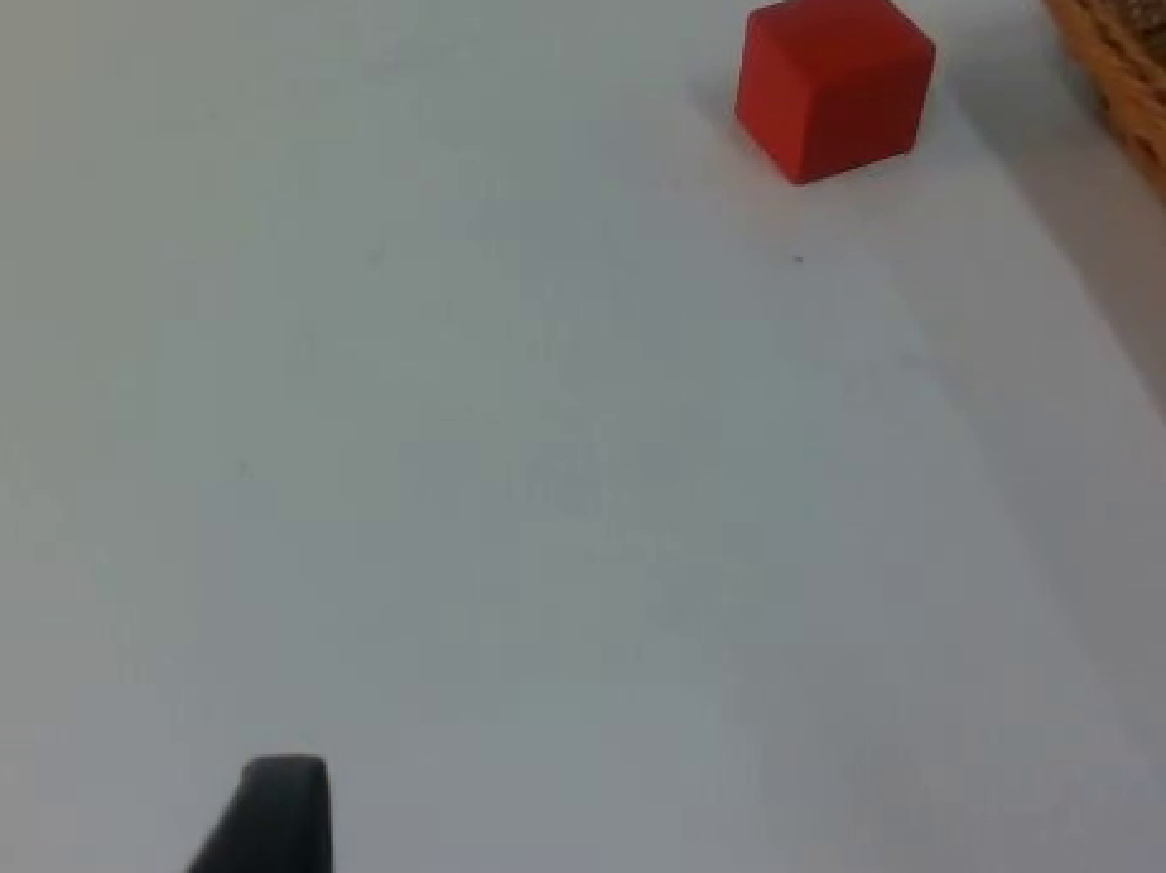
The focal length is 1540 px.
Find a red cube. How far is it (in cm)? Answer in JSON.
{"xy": [839, 66], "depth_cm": 54.6}
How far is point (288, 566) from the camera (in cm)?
48.2
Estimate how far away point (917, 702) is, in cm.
43.5
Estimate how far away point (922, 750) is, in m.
0.426
